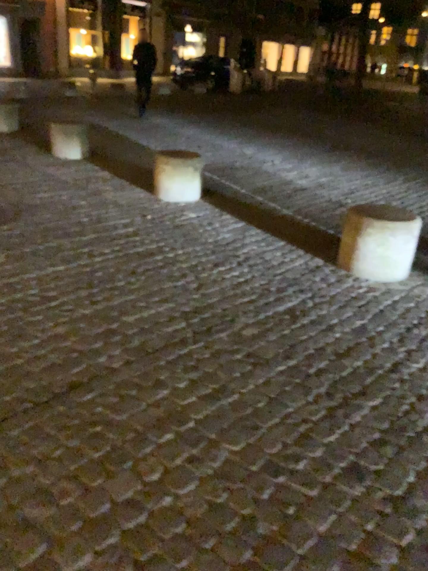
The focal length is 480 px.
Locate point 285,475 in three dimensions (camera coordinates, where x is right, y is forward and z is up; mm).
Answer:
(253, 1681, -686)

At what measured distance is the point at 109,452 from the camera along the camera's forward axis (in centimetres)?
172

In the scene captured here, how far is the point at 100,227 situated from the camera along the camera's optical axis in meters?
3.94

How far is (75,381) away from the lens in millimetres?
2074

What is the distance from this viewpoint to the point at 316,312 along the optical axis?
2850 millimetres

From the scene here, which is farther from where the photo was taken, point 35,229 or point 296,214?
point 296,214

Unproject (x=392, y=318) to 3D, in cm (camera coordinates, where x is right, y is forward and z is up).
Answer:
(108, 288, -24)

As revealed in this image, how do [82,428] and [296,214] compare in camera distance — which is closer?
[82,428]

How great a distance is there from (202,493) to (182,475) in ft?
0.33

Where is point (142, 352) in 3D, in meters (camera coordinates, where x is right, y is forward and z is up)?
(-0.34, 2.32, -0.35)

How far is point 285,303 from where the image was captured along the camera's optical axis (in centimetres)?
292

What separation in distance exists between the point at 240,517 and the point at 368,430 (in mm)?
690

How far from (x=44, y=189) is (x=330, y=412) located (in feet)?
12.8

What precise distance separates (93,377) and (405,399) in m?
1.39

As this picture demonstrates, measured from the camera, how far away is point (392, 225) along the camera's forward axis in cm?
328

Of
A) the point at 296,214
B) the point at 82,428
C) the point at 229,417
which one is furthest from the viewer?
the point at 296,214

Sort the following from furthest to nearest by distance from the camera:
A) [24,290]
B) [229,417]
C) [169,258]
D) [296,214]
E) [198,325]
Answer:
1. [296,214]
2. [169,258]
3. [24,290]
4. [198,325]
5. [229,417]

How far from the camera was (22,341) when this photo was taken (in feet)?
7.64

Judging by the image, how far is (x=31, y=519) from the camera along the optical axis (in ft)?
4.82

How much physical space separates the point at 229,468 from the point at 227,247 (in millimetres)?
2272

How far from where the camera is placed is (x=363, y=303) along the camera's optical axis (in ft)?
9.95

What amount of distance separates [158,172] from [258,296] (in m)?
2.35

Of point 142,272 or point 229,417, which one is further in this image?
point 142,272
